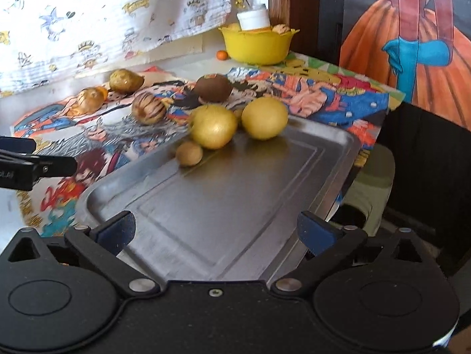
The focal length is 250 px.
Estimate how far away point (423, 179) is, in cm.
73.1
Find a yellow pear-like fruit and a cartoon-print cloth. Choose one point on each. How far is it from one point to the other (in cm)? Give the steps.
Yellow pear-like fruit: at (264, 117), depth ≈ 30.4 cm
Cartoon-print cloth: at (46, 2), depth ≈ 32.1 cm
Difference across the image ≈ 44.2 cm
Depth difference = 32.1 - 30.4 = 1.7 cm
Straight-line distance = √(difference across the image² + depth difference²) = √(44.2² + 1.7²) = 44.2 cm
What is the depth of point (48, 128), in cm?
36.9
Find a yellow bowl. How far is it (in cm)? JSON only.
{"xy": [264, 47], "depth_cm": 58.1}
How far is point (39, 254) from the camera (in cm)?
6.0
